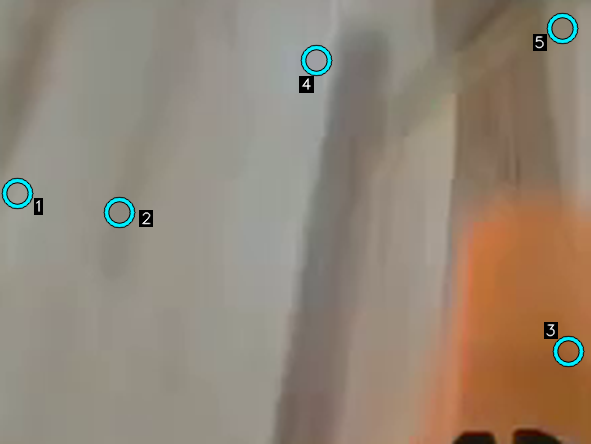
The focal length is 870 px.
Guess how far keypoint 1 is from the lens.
Approx. 272mm
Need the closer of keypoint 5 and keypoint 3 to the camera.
Keypoint 3
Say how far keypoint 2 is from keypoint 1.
Approx. 29mm
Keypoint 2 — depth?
Approx. 272mm
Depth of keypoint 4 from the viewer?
Approx. 311mm
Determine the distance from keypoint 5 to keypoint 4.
Approx. 99mm
